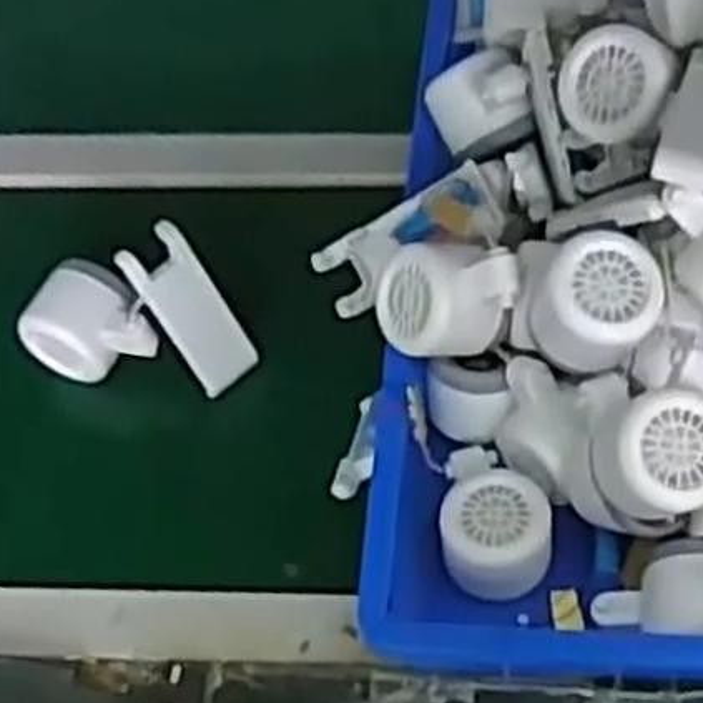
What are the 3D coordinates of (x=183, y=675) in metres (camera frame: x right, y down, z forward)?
(-0.090, 0.173, 0.646)

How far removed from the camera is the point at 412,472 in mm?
641

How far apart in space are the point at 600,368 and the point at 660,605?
124 mm

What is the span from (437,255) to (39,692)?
31.3 cm

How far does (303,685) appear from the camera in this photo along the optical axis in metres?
0.64

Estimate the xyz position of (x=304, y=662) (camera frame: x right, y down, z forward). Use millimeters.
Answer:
(-25, 167, 645)

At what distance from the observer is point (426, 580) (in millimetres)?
632

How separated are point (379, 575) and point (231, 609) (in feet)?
0.37

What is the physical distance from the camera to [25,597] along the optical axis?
69.7 cm

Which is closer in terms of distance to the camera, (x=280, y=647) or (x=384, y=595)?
(x=384, y=595)

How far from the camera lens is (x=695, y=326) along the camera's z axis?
0.59 m

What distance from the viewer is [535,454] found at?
642 mm

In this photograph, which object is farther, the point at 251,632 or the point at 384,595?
the point at 251,632

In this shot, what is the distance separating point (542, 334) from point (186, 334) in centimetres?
22.8

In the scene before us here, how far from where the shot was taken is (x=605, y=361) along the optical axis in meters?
0.61

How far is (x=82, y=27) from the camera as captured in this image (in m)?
1.04

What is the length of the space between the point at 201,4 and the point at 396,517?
589 millimetres

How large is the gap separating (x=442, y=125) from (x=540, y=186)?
0.245 feet

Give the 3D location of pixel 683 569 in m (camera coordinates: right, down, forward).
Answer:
(0.163, 0.106, 0.574)

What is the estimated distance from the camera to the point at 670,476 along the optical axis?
0.53 m
